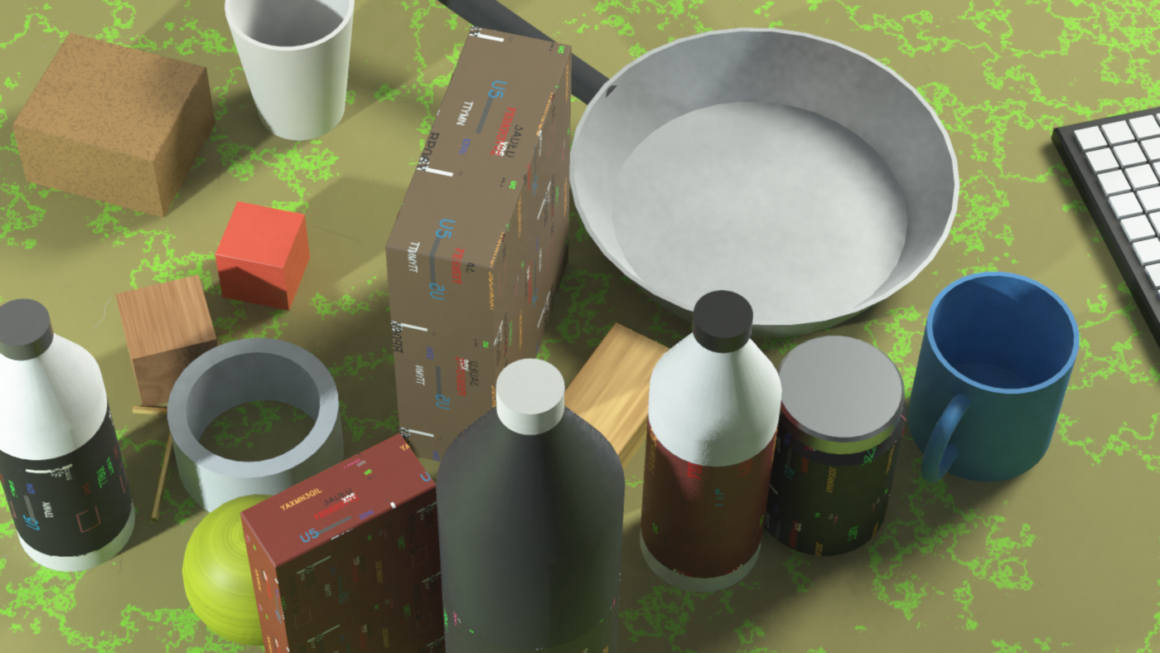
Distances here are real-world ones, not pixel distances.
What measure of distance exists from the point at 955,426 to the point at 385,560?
335 millimetres

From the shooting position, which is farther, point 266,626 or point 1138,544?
point 1138,544

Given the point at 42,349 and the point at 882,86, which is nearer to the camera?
the point at 42,349

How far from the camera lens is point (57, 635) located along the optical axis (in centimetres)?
133.8

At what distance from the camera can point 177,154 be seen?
1512 mm

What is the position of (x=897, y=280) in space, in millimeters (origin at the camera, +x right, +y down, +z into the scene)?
(191, -28, 1459)

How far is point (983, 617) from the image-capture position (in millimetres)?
1354

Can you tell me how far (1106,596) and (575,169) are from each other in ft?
1.340

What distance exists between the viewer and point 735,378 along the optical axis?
4.024ft

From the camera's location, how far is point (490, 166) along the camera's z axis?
1292 millimetres

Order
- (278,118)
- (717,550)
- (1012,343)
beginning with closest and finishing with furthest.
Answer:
1. (717,550)
2. (1012,343)
3. (278,118)

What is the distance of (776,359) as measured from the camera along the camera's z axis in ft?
4.786

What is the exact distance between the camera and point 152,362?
1399mm

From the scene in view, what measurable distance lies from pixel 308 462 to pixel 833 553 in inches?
11.83

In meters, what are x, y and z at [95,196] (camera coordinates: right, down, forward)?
(-0.304, -0.082, 1.522)

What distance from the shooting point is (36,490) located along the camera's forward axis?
1.296 metres

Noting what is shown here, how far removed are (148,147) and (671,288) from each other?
1.086ft
